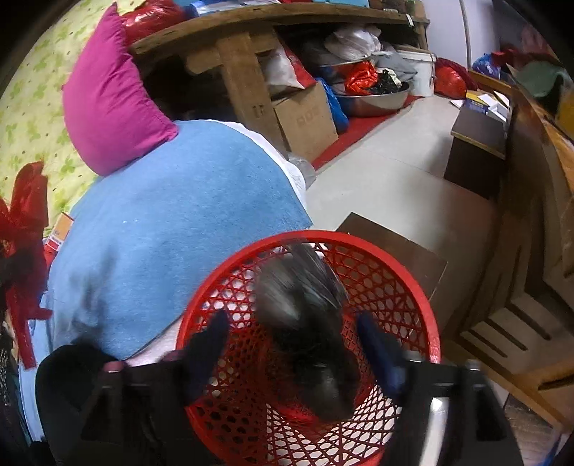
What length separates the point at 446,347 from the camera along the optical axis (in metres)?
0.322

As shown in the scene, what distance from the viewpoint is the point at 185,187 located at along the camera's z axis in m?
0.242

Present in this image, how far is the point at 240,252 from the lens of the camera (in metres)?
0.231

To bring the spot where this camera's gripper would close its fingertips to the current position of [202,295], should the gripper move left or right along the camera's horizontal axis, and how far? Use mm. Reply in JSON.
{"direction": "left", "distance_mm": 94}

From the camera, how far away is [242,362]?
0.248m

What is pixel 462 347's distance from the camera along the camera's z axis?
0.275 metres

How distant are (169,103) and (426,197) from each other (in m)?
1.191

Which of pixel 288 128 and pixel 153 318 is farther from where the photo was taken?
pixel 288 128

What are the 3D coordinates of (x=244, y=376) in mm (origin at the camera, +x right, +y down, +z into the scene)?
(-58, 157, 242)

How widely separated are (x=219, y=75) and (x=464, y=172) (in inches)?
32.44

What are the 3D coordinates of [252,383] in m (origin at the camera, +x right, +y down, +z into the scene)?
(-0.050, 0.170, 0.246)

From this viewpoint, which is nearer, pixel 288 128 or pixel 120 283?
pixel 120 283

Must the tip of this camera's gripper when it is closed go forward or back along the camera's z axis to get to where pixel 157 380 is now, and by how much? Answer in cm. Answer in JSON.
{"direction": "back", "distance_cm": 7.1}

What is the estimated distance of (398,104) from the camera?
90.7 cm

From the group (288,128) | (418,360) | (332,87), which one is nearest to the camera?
(418,360)

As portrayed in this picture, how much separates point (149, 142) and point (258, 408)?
492mm

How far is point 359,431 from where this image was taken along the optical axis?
0.508ft

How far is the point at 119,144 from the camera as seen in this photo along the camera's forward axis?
11.93 inches

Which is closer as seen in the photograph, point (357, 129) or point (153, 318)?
point (153, 318)

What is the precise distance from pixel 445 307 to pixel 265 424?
1.590 ft

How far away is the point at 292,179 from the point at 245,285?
149 millimetres

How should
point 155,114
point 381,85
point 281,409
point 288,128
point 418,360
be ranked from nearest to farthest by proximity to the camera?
1. point 418,360
2. point 281,409
3. point 155,114
4. point 288,128
5. point 381,85

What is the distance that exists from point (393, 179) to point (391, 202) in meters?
0.119

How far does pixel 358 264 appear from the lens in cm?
21.3

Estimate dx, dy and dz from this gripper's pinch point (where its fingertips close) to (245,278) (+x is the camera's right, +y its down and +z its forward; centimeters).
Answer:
(-5.2, -0.7, 11.4)

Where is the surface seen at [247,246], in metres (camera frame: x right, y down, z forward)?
(-0.046, -0.006, 0.232)

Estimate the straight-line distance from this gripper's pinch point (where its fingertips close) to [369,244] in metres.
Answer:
0.108
